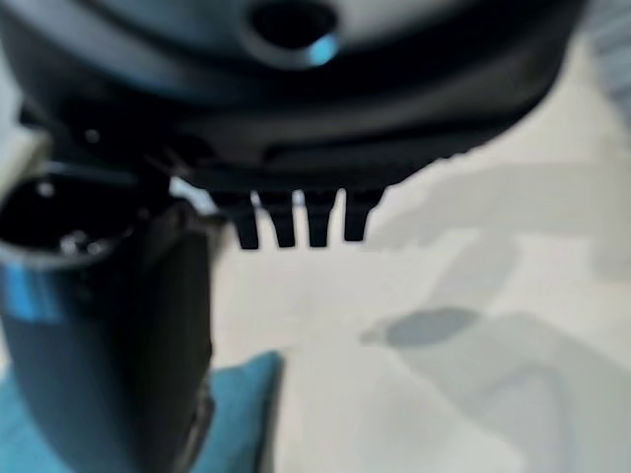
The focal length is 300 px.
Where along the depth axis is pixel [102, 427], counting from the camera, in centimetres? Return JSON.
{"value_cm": 6.4}

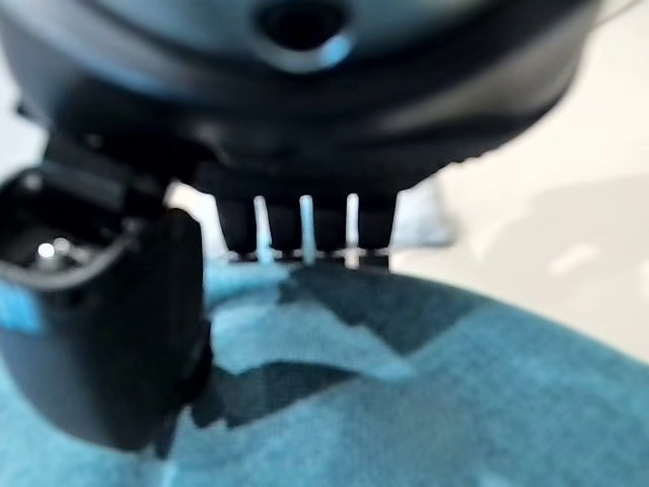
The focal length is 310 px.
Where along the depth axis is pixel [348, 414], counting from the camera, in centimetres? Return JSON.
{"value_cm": 6.8}

